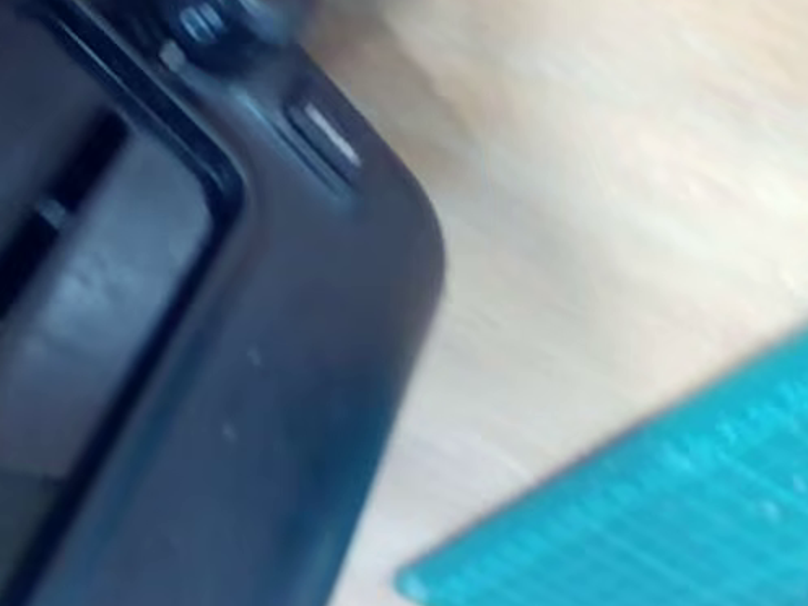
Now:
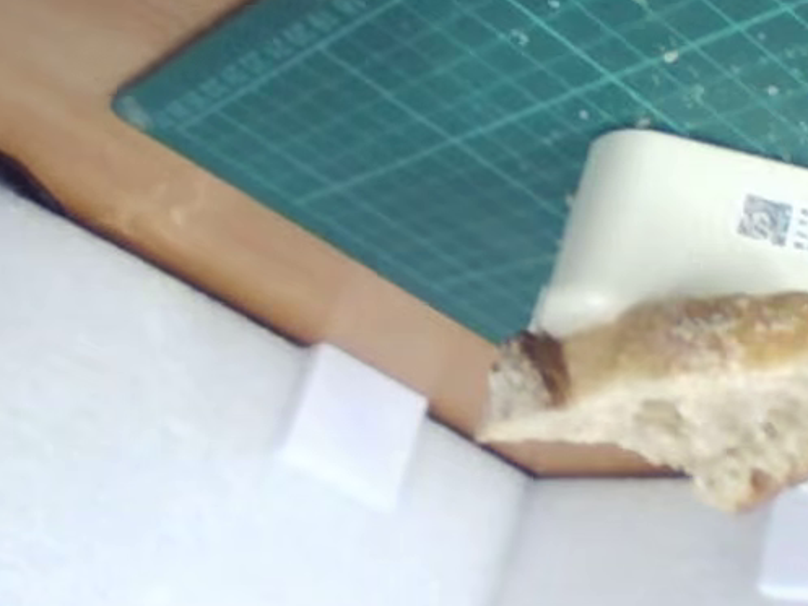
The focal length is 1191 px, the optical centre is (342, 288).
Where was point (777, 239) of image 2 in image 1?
out of view
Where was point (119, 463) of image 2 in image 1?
out of view
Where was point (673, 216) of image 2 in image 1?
out of view
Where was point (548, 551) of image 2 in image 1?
out of view
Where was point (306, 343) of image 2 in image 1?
out of view
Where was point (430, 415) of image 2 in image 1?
out of view
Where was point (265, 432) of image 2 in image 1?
out of view
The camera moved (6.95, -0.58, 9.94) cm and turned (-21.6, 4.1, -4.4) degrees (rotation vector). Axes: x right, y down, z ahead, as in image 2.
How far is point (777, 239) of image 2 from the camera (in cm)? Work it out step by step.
In image 1: out of view, so can't triangulate
Depth by eye ~ 33.8 cm
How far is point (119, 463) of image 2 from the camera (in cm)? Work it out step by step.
In image 1: out of view, so can't triangulate
Depth by eye ~ 57.1 cm
